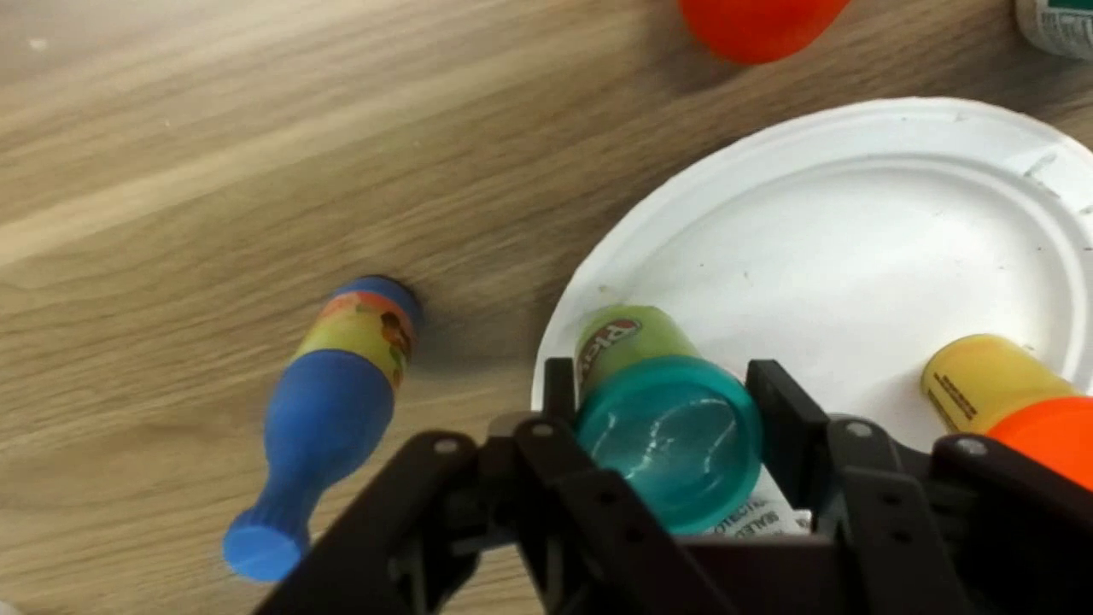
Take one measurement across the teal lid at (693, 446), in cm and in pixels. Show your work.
Actual size: about 4.5 cm
Edge pixels: (615, 373), (747, 496)
Apparent size = sqrt((747 - 615)^2 + (496 - 373)^2) = 180 px
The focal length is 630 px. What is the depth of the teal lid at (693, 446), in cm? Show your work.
Depth = focal length * actual size / apparent size = 630 * 4.5 / 180 = 15.8 cm
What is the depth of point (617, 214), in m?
0.214
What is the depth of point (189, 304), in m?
0.226
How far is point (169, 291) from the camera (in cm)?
22.3
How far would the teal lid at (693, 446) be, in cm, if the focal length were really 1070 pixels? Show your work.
Depth = focal length * actual size / apparent size = 1070 * 4.5 / 180 = 26.8 cm
